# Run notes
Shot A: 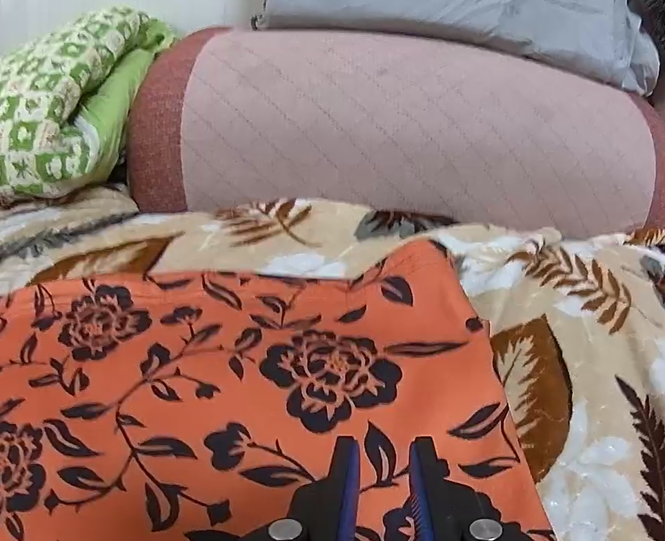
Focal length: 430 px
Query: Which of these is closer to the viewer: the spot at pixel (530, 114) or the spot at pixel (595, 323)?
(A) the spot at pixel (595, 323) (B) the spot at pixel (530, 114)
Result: A
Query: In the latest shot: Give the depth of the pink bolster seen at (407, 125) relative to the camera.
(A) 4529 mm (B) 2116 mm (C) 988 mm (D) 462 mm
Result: D
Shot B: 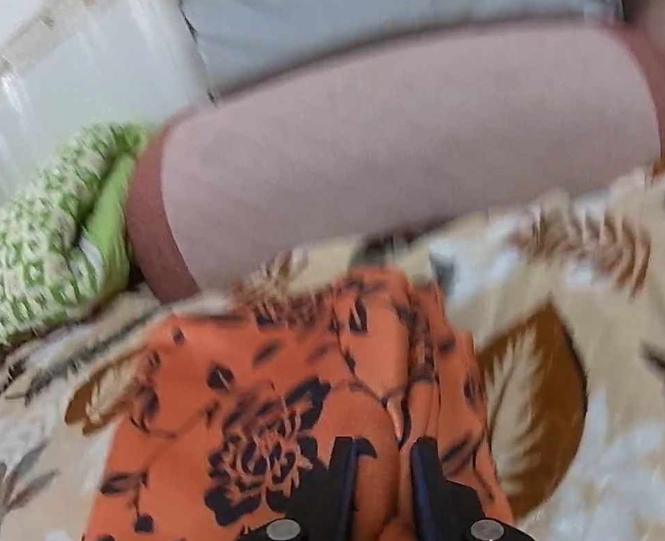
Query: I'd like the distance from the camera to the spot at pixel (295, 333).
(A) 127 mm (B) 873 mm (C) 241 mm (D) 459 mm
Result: C
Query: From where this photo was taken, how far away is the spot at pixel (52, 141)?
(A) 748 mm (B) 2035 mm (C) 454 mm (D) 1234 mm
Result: A
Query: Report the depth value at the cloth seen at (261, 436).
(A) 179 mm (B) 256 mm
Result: A
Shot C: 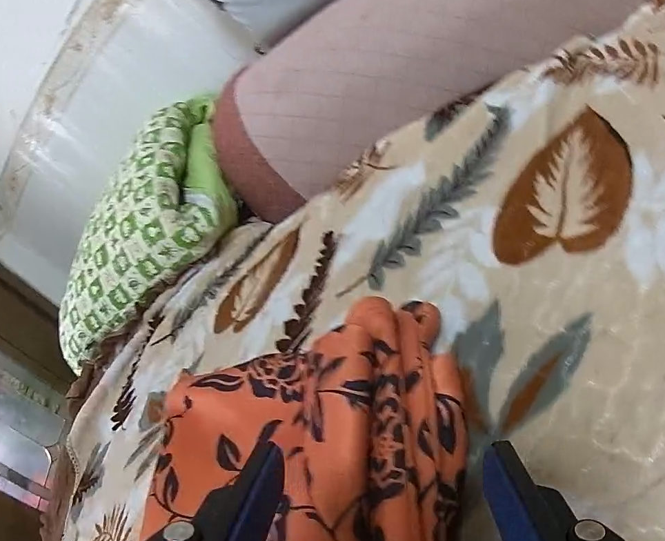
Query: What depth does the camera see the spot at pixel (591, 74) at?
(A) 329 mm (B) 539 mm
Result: A
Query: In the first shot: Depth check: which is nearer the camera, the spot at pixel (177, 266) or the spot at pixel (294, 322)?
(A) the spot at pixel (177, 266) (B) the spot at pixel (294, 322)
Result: B
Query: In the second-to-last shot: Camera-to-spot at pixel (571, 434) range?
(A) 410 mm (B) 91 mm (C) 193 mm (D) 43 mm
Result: C
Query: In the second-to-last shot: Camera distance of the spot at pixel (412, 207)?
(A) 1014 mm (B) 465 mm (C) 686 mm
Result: B
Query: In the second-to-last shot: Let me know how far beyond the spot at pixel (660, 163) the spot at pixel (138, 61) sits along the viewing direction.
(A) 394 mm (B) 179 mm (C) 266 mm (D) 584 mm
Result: C
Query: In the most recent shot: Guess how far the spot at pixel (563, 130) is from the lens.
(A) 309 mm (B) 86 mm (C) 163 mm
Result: A
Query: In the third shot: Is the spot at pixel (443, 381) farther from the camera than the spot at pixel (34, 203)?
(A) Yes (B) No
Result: B
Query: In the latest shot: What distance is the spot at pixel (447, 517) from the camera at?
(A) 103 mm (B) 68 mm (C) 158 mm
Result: C
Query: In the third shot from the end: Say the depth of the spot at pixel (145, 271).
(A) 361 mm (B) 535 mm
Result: A
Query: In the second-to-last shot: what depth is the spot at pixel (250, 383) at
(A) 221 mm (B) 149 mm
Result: A
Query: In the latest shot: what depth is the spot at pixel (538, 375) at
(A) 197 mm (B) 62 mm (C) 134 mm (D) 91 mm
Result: A
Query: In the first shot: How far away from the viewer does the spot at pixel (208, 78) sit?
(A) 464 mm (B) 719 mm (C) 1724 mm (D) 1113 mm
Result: A
